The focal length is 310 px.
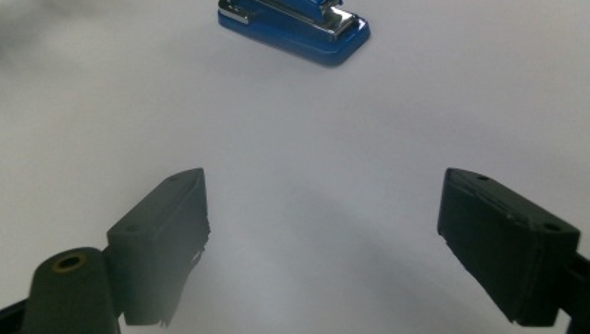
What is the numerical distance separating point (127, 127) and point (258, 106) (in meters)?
0.096

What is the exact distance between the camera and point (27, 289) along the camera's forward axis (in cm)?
16.2

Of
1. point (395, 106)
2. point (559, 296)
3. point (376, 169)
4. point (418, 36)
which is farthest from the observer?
point (418, 36)

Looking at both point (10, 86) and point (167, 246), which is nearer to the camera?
point (167, 246)

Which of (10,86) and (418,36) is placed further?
(10,86)

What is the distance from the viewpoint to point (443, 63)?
202 millimetres

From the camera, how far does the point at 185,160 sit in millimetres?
193

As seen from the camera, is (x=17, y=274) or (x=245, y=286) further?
(x=17, y=274)

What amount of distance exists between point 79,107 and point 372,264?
246mm

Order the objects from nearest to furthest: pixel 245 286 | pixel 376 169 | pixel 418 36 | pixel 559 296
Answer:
pixel 559 296, pixel 245 286, pixel 376 169, pixel 418 36

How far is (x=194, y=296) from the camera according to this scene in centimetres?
14.7

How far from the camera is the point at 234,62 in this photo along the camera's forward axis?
0.240 metres

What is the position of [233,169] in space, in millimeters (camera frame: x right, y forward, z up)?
(-37, 184, -1)

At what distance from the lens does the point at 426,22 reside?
0.228 m

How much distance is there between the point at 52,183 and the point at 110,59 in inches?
5.03

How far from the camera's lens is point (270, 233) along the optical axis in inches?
6.21

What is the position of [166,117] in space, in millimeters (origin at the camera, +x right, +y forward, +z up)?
(-91, 218, 35)

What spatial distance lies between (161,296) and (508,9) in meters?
0.277

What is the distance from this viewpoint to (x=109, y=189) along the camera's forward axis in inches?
7.50

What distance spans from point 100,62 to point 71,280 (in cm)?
27.8

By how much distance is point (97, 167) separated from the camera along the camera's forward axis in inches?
7.96

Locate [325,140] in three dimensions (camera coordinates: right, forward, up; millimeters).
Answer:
(18, 184, 16)
